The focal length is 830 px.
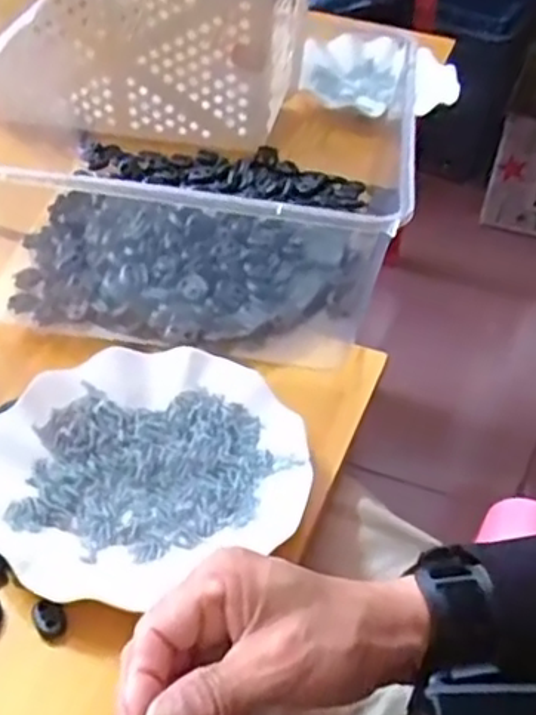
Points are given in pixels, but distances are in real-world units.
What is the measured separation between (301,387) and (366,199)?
23.1 cm

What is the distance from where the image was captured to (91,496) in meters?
0.467

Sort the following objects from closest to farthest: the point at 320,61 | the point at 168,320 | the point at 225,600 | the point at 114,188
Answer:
1. the point at 225,600
2. the point at 114,188
3. the point at 168,320
4. the point at 320,61

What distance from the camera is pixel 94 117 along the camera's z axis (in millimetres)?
788

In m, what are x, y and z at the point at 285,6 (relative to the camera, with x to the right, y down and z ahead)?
(0.017, -0.339, 0.812)

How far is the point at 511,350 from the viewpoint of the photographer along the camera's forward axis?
138.3cm

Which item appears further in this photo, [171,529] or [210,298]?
[210,298]

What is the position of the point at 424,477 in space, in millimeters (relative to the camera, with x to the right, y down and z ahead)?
(223, 172, 1175)

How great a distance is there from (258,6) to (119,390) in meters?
0.344

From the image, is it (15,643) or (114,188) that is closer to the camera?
(15,643)

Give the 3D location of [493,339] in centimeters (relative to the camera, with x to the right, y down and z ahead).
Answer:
(37.9, -2.9, 138.4)

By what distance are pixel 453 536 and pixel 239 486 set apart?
0.728m

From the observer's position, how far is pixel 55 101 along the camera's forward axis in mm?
769

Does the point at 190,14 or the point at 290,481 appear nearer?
the point at 290,481

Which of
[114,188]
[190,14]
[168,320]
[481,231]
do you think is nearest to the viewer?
[114,188]

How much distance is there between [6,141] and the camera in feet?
2.631

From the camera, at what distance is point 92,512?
460mm

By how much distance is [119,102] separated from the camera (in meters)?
0.775

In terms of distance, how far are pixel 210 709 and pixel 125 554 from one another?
13.8 cm

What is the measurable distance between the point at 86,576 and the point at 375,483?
0.767 m

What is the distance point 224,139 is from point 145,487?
0.417 metres

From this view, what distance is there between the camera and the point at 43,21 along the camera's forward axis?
2.357ft

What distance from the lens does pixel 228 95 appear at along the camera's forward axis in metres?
0.743
